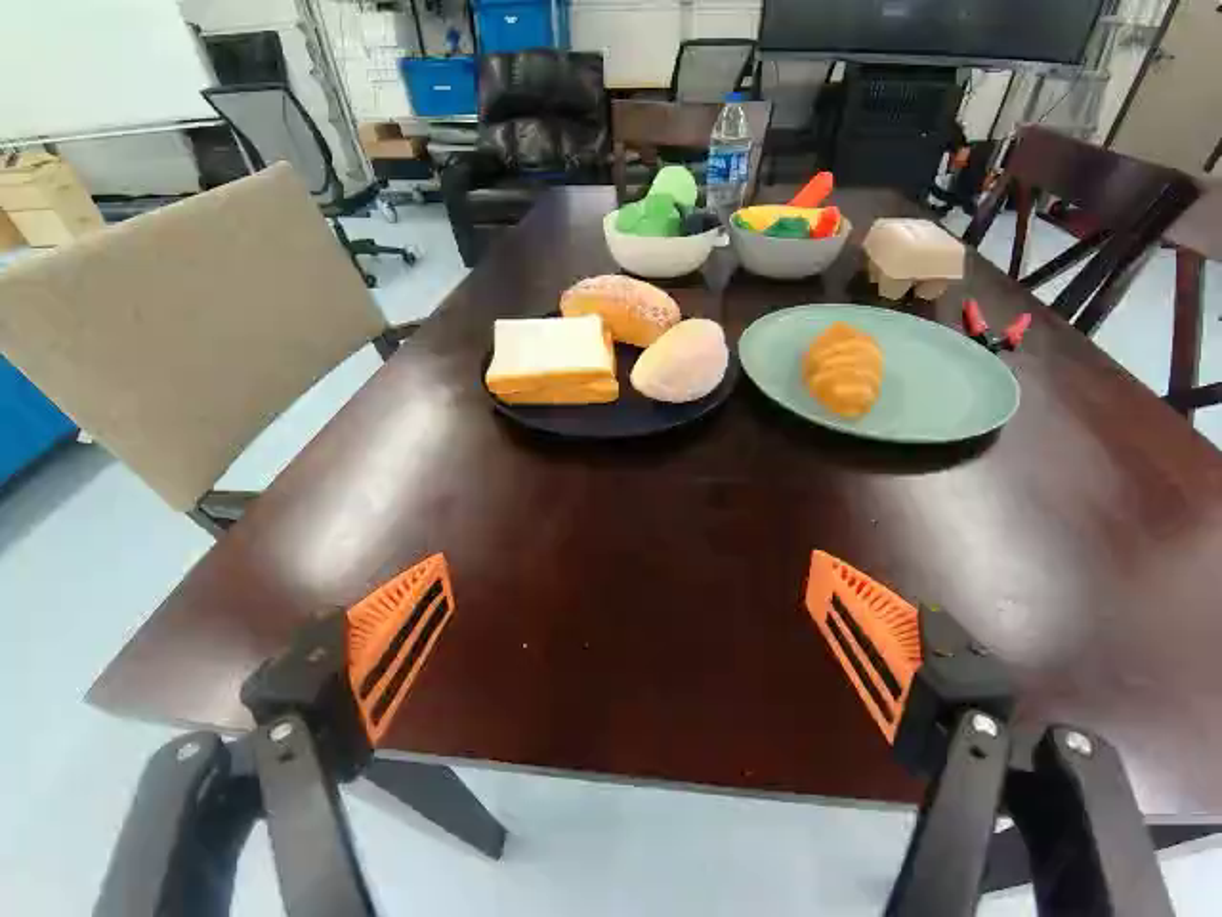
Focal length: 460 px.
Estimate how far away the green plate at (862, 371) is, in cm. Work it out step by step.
Actual size: about 25.4 cm
Edges: (739, 354), (1017, 394)
Size in the image = sqrt((1017 - 739)^2 + (394 - 354)^2) = 281 px
Distance = focal length * actual size / size in the image = 460 * 25.4 / 281 = 41.6 cm
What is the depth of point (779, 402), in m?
0.407
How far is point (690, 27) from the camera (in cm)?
287.4
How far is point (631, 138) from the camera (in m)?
1.010
